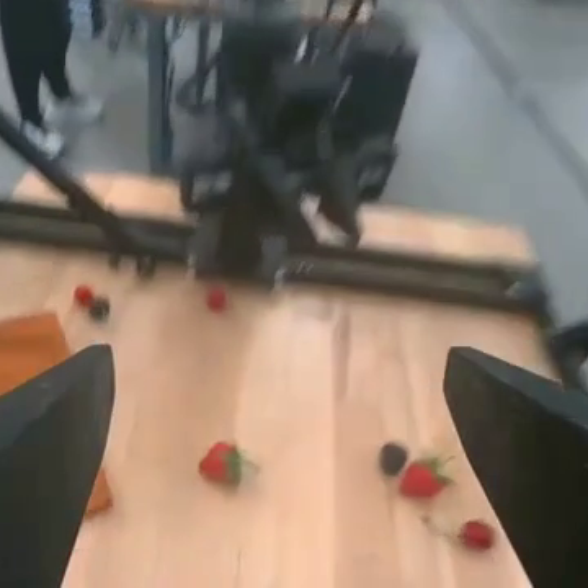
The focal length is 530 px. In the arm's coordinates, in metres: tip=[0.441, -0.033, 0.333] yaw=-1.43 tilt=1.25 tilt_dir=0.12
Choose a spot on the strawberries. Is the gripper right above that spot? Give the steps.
Strawberries: pixel (221, 466)
Where the gripper would land: below the picture
Offset right in the picture ≈ 0.011 m
Offset up in the picture ≈ 0.186 m
Picture right, in the arm's axes = (cos(yaw), sin(yaw)) = (cos(-1.43), sin(-1.43)) = (0.140, -0.990)
Picture up, in the arm's axes = (-sin(yaw), cos(yaw)) = (0.990, 0.140)
Move = offset right × picture right + offset up × picture up = 0.011 × (0.140, -0.990) + 0.186 × (0.990, 0.140) = (0.186, 0.015) m
Target = tip + move = (0.441, -0.033) + (0.186, 0.015) = (0.627, -0.018) m
Length of the move = √(0.186² + 0.015²) = 0.187 m
Lined up (within 0.02 m)? 0.187 ≥ 0.02, so no
